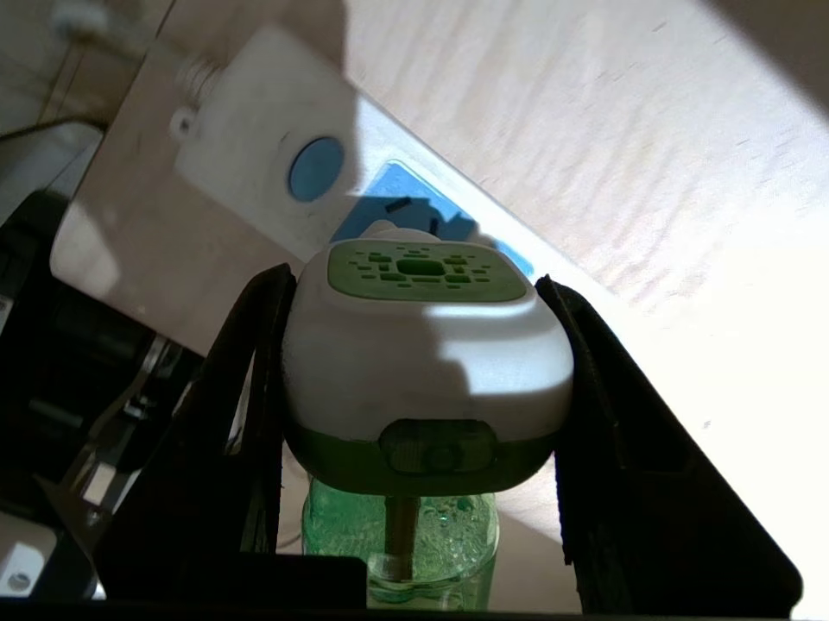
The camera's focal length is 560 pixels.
<question>Longest side of the blue button at (x=318, y=162) — how long?</question>
<answer>1.0 in</answer>
<question>Tell me the width of the blue button at (x=318, y=162) in the real world.</question>
<answer>0.6 in</answer>
<question>What depth would a depth sensor at the camera report for the blue button at (x=318, y=162)?</question>
<answer>7.8 in</answer>
